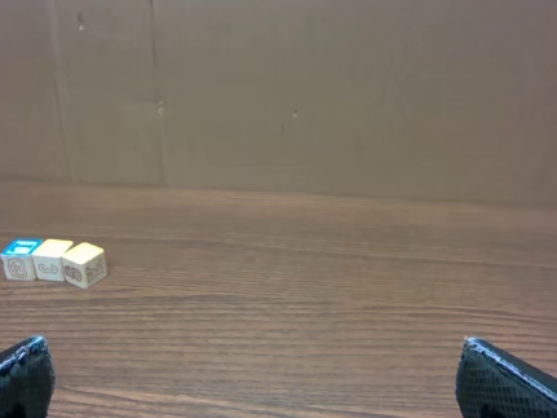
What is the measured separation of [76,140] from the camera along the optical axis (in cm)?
61.4

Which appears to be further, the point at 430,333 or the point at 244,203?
the point at 244,203

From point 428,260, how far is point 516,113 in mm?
264

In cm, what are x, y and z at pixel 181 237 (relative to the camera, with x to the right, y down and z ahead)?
(-11.9, 3.5, 50.6)

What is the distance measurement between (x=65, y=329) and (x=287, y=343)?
193 mm

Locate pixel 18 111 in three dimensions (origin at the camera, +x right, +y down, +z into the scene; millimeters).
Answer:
(-388, -145, 597)

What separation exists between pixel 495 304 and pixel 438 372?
0.406 feet

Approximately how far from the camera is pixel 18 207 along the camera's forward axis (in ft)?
1.82

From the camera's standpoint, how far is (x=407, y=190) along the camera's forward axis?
64.0 centimetres

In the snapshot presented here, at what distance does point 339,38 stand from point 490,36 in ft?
0.62

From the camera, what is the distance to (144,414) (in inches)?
11.21

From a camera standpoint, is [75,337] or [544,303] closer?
[75,337]

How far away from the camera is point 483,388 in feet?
0.28

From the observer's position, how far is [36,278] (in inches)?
16.25

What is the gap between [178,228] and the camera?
0.53m

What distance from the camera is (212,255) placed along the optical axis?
0.47m

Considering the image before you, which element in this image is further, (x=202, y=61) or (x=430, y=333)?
(x=202, y=61)

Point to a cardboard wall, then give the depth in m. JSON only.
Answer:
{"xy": [256, 79], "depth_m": 0.572}
